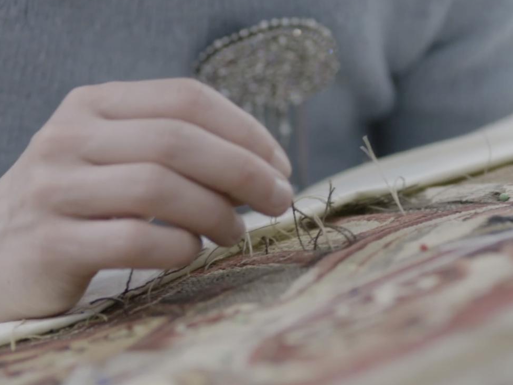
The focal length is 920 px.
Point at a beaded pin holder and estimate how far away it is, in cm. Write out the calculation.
Pixel: (275, 75)
Edges: (241, 30), (305, 183)
Apparent size = √((305 - 241)² + (183 - 30)²) = 166 px
Actual size ≈ 7.0 cm
Distance from the camera = focal length · actual size / apparent size = 920 · 7.0 / 166 = 38.8 cm
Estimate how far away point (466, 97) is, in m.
0.486
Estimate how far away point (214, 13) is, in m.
0.371
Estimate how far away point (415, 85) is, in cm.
49.3
